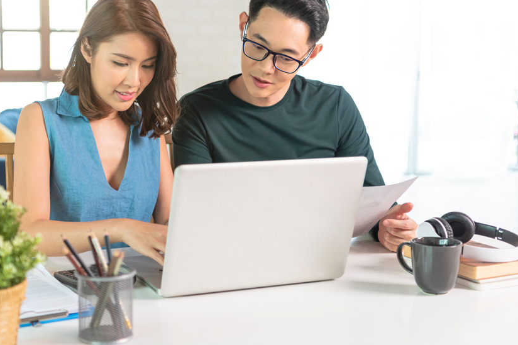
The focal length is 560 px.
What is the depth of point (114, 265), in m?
0.73
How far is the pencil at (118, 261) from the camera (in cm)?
71.7
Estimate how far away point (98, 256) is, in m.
0.78
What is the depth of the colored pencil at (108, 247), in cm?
78.4
